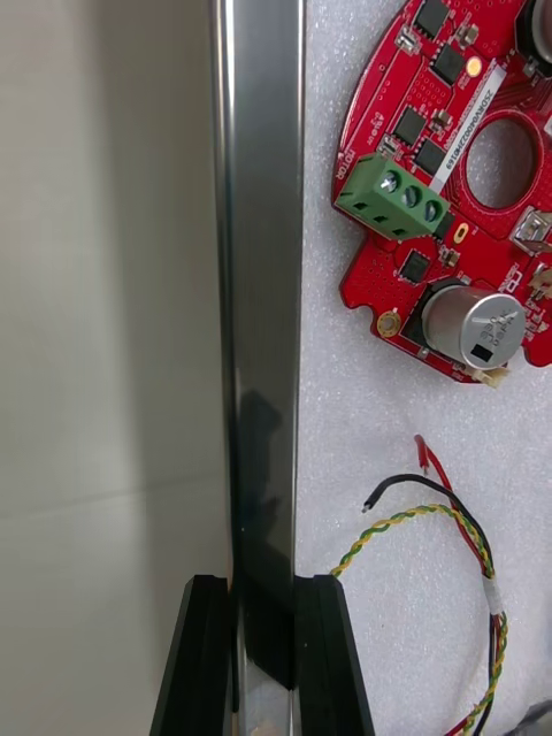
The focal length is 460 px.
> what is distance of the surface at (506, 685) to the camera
26.8 centimeters
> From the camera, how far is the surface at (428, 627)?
22.5 centimeters
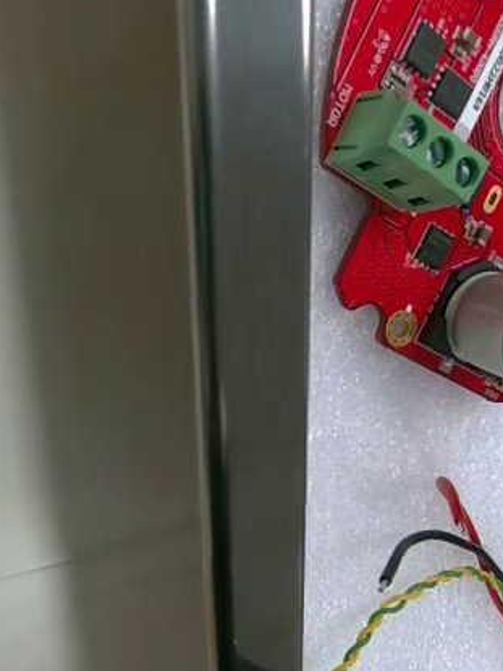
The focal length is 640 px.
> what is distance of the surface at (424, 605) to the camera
17.4 centimeters
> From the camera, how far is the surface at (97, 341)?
10.8 centimeters
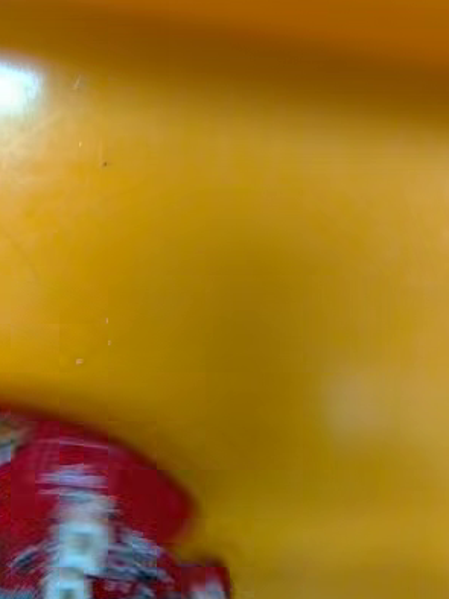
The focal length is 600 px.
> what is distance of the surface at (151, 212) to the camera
9.0 centimeters
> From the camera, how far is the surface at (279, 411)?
10.2 centimeters
